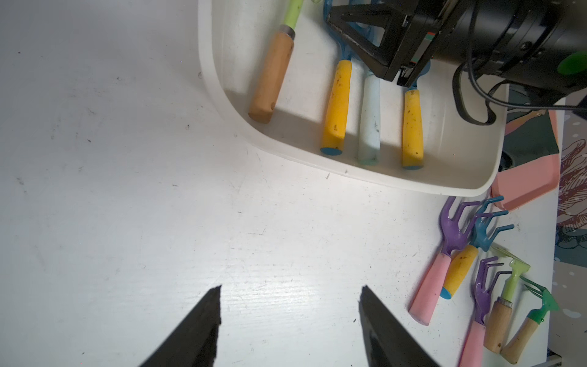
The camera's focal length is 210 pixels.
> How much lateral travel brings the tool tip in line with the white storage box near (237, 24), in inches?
2.0 to the left
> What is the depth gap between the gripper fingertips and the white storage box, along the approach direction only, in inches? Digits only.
7.2
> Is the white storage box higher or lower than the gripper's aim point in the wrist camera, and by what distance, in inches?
4.9 up
